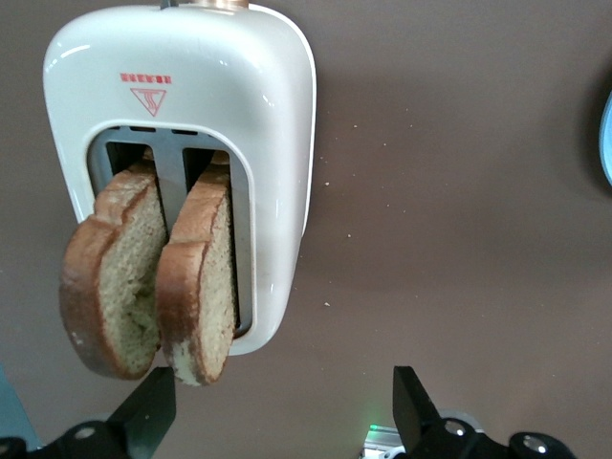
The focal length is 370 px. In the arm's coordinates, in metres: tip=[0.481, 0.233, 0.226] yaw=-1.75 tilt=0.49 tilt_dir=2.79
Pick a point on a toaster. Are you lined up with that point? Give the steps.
Toaster: at (190, 87)
Spot straight below the gripper: (319, 166)
Gap right in the picture ≈ -0.050 m
Gap up in the picture ≈ 0.106 m
Picture right, in the arm's axes = (cos(yaw), sin(yaw)) = (cos(-1.75), sin(-1.75)) = (-0.178, -0.984)
Picture up, in the arm's axes = (-sin(yaw), cos(yaw)) = (0.984, -0.178)
Move = gap right · picture right + gap up · picture up = -0.050 · (-0.178, -0.984) + 0.106 · (0.984, -0.178) = (0.113, 0.030) m
Target = tip + move = (0.481, 0.233) + (0.113, 0.030) = (0.594, 0.263) m
Distance to move = √(0.113² + 0.030²) = 0.117 m
Lined up (within 0.02 m)? 0.117 ≥ 0.02, so no
